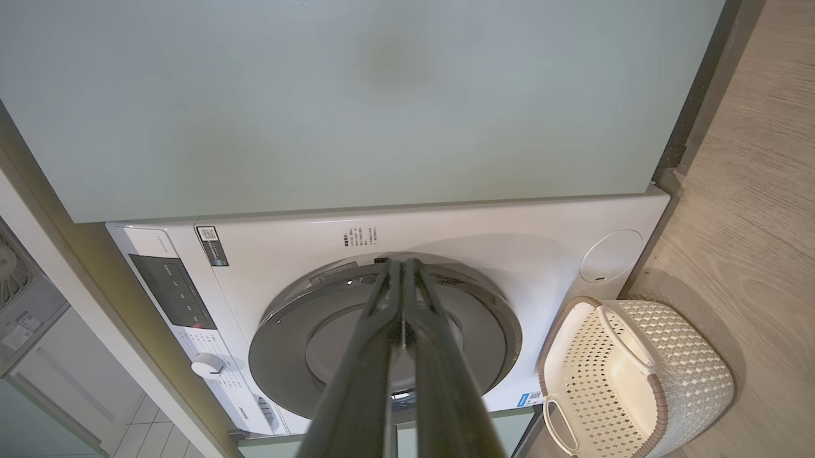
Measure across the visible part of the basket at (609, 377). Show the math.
True span ≈ 31.2 cm
Endpoints: (539, 377), (731, 377)
Apparent span = 731 − 539 = 192 px
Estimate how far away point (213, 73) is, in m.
0.294
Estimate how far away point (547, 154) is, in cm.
38.6
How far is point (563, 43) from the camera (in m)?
0.319
